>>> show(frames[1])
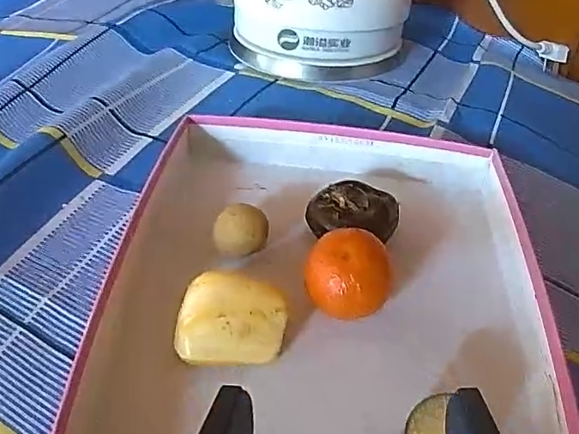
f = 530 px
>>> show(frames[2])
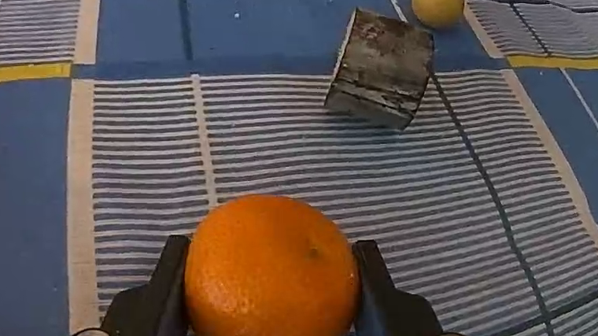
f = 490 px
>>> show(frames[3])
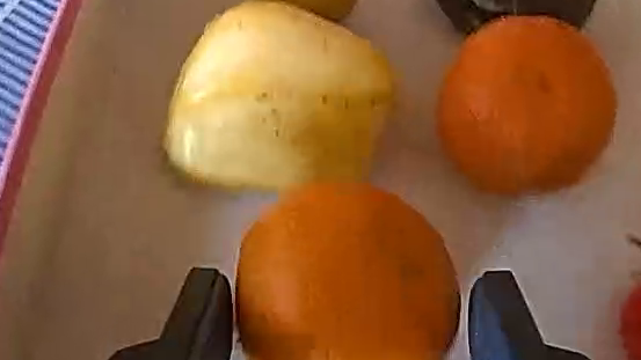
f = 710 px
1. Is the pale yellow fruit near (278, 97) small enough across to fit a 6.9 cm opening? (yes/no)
Yes
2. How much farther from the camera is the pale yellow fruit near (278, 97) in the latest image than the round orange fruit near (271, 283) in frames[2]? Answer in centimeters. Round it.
5 cm
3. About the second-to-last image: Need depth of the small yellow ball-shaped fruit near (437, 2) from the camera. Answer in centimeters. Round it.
19 cm
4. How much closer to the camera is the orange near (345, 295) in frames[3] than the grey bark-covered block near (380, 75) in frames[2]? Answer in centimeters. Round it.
4 cm
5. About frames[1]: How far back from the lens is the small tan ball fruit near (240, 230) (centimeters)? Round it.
24 cm
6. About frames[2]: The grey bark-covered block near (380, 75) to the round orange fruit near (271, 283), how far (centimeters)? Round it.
7 cm
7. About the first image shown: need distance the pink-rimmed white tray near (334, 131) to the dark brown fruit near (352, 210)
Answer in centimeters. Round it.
7 cm
